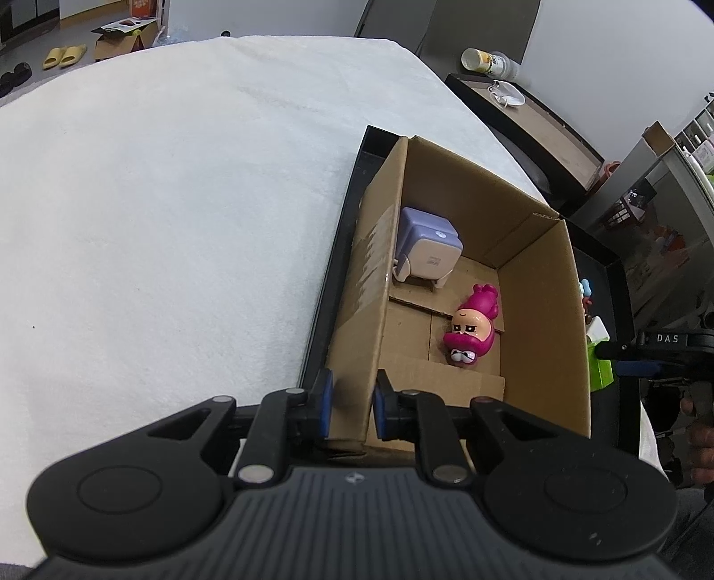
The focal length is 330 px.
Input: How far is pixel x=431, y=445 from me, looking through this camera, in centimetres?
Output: 6.9 centimetres
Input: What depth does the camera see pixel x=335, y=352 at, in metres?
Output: 0.183 metres
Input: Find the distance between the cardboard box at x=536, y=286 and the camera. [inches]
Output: 9.6 inches
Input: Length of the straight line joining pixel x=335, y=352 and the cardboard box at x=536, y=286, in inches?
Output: 6.9 inches
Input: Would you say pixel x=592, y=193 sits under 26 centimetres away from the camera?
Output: No
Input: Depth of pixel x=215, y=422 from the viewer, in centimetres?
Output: 7.8 centimetres
